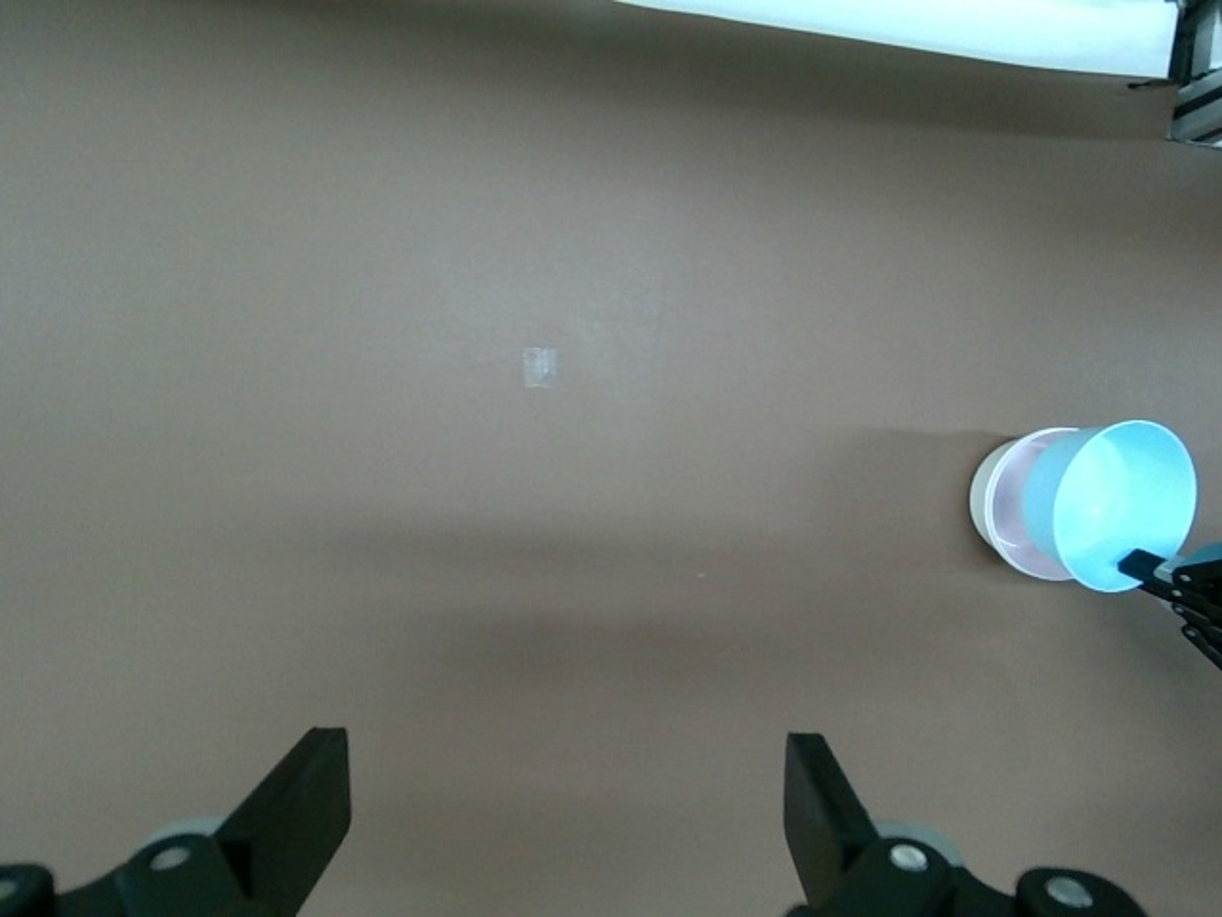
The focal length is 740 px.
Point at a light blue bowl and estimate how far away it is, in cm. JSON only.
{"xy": [1110, 491], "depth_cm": 57.2}
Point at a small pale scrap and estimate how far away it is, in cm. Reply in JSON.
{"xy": [537, 358], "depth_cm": 57.9}
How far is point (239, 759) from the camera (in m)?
0.588
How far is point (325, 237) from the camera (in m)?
0.561
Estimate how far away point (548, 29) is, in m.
0.559
